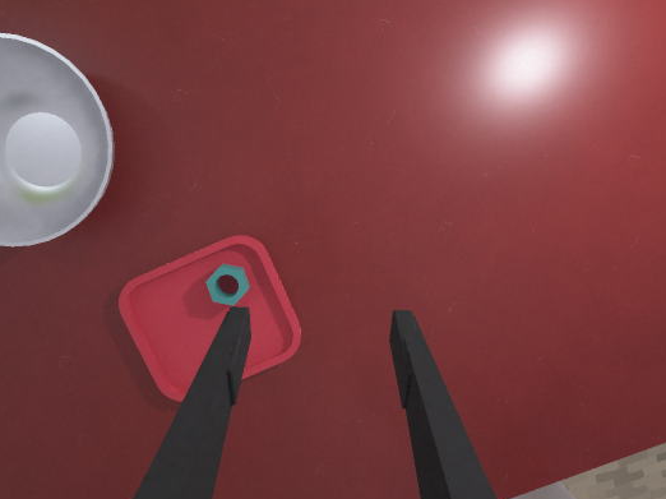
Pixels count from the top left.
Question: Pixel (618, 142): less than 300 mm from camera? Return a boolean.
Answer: false

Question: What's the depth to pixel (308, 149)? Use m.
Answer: Roughly 0.390 m from the viewpoint.

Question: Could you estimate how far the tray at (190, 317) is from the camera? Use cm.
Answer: I'd say 39.6 cm.

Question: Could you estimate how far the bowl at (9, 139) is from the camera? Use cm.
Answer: The depth is 36.5 cm.

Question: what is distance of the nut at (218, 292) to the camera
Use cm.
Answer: The nut at (218, 292) sits about 38.2 cm away.

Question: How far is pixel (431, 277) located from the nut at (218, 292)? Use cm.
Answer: Around 19.8 cm.

